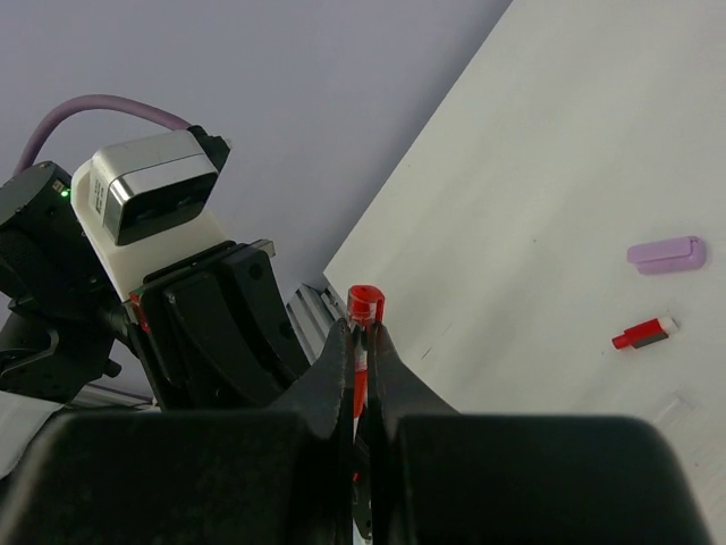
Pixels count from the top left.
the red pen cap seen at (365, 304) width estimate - 0.012 m.
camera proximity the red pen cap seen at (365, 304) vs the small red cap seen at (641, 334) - The red pen cap.
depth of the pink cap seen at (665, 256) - 0.315 m.
